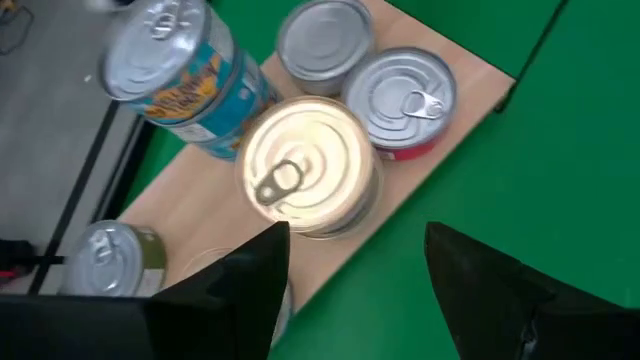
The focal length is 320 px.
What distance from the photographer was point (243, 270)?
0.071m

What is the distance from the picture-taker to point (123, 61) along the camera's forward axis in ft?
0.661

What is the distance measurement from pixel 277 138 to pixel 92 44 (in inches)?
88.21

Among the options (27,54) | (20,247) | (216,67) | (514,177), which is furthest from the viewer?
(27,54)

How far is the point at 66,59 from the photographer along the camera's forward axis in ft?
6.204

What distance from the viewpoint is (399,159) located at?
26.0 centimetres

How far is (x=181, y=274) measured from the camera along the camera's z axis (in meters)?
0.299

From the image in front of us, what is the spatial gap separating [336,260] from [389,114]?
0.403 feet

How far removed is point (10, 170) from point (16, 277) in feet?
2.071

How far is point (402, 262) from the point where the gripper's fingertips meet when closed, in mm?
198

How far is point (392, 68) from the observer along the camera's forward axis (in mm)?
256

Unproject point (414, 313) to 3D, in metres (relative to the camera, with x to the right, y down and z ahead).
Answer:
(0.079, 0.113, 0.278)

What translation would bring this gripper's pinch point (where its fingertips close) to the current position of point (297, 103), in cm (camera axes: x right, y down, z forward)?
(-2.6, -7.0, 10.0)

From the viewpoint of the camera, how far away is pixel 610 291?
246 mm

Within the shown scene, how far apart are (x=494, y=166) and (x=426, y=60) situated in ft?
0.380

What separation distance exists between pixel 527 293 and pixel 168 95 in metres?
0.195

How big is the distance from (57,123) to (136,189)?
1891 millimetres

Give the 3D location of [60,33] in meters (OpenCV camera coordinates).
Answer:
(-1.608, -0.914, 1.964)

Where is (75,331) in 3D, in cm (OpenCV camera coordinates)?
(-2.8, 1.7, 3.6)

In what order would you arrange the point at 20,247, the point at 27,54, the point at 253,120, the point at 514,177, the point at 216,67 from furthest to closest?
the point at 27,54 > the point at 20,247 > the point at 514,177 > the point at 253,120 > the point at 216,67

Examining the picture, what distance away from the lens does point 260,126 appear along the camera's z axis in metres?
0.215

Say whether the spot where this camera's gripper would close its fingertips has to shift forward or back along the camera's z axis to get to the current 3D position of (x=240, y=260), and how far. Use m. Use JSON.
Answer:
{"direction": "back", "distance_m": 0.033}

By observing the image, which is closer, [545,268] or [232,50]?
[232,50]

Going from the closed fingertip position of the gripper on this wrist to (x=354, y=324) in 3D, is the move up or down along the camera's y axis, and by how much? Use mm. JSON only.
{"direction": "down", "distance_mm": 108}

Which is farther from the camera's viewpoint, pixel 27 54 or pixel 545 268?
pixel 27 54

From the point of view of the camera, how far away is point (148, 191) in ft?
1.095
